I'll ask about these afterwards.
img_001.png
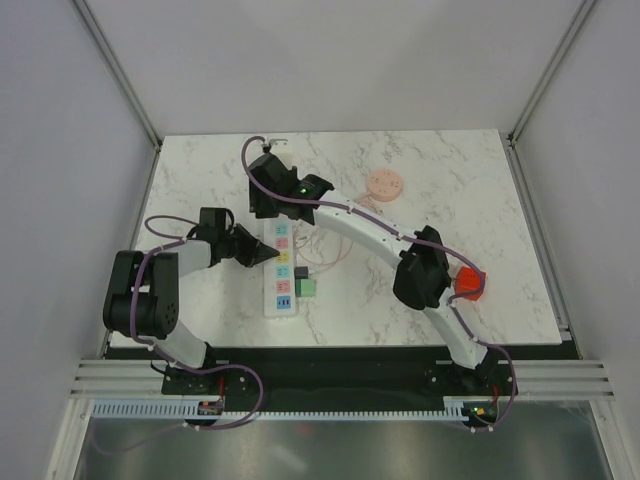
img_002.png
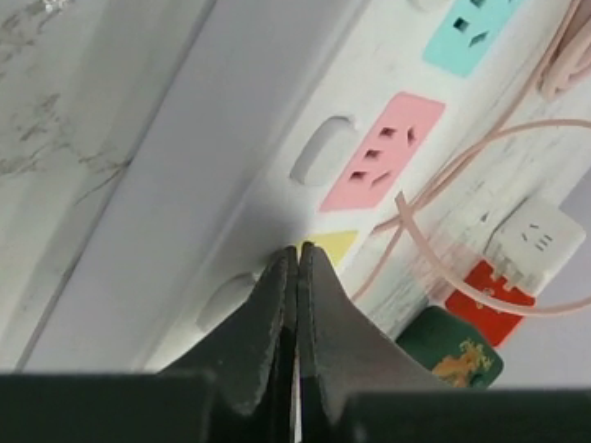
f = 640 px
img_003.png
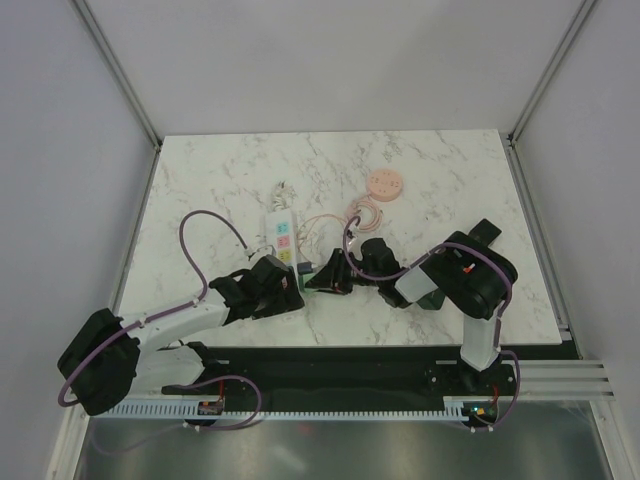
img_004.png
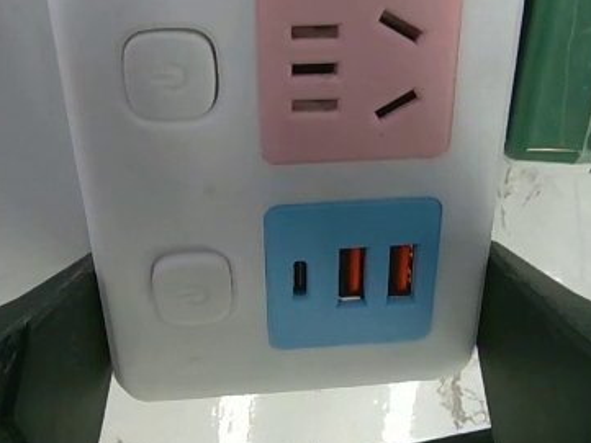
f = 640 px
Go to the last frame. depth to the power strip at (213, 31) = 0.098m.
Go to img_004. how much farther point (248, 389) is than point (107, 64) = 0.040m.
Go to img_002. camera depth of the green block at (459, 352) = 0.490m.
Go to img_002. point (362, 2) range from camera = 0.107m.
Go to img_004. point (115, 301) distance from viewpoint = 0.123m.
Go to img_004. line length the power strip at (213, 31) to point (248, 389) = 0.077m.
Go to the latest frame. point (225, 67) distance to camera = 0.101m.
